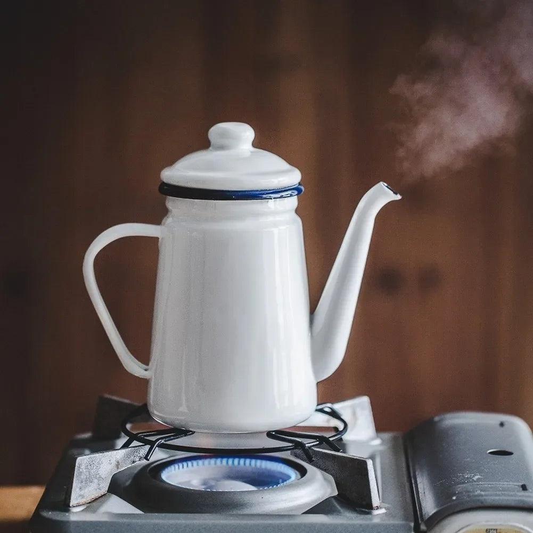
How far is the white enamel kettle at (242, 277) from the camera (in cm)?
116.1
